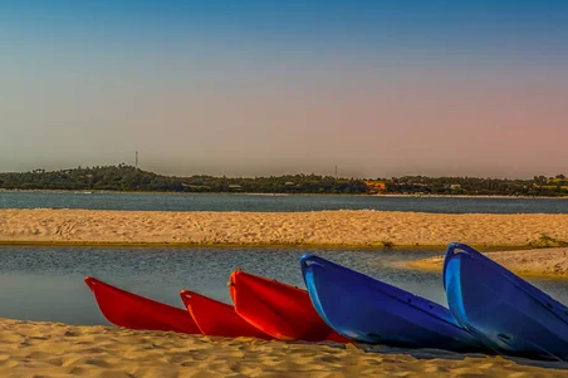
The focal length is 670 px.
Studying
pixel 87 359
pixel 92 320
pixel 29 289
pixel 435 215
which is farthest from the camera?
pixel 435 215

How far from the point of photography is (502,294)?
7188 millimetres

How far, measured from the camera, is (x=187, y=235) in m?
23.4

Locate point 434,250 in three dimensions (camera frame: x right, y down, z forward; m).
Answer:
(4.99, 2.05, 22.46)

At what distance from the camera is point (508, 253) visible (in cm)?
1930

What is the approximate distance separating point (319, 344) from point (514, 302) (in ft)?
7.18

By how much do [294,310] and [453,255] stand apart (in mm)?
2221

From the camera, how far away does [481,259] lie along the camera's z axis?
6.99 metres

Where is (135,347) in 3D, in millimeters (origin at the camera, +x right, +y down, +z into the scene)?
(-1512, 1607, 6772)

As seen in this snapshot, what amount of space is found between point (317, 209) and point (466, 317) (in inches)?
2388

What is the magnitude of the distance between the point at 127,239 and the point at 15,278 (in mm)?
8323

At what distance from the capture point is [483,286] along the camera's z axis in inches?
278

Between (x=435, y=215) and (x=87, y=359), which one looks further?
(x=435, y=215)

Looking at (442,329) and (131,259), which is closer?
(442,329)

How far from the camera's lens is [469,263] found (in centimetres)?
691

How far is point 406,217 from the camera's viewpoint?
97.2ft

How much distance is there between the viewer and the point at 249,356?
6.61 metres

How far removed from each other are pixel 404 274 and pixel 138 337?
1023 cm

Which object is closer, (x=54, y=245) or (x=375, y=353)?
(x=375, y=353)

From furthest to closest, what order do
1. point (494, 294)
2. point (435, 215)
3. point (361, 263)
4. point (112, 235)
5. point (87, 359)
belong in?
point (435, 215), point (112, 235), point (361, 263), point (494, 294), point (87, 359)

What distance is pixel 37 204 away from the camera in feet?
208

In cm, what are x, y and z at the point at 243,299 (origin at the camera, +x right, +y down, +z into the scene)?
(-49, 131, 796)

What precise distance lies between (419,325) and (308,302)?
1387 mm
